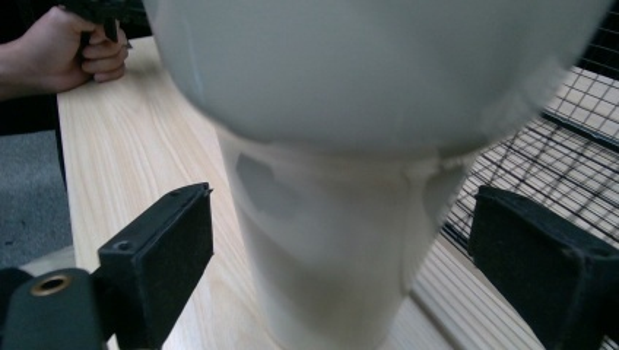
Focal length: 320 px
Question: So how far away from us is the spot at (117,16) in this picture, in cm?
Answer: about 29.0 centimeters

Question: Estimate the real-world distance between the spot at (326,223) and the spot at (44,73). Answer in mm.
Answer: about 394 millimeters

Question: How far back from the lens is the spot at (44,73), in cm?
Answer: about 33.2 centimeters

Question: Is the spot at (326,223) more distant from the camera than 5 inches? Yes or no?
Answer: no

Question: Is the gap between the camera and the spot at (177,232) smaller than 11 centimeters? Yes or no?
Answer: yes

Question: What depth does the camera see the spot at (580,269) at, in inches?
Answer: about 2.3 inches

